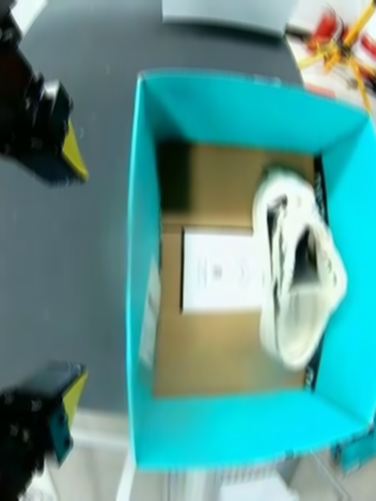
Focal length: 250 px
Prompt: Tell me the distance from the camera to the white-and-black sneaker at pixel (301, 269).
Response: 30.6 cm

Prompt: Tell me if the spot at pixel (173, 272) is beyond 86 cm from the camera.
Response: no

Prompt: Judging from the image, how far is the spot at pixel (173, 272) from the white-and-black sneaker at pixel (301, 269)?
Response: 17.7 cm

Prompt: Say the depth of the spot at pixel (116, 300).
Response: 33.9 cm

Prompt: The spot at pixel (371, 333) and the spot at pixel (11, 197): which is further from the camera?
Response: the spot at pixel (11, 197)

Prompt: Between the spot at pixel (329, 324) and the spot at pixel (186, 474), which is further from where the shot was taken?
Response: the spot at pixel (186, 474)

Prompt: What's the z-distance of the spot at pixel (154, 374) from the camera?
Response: 32.6 cm

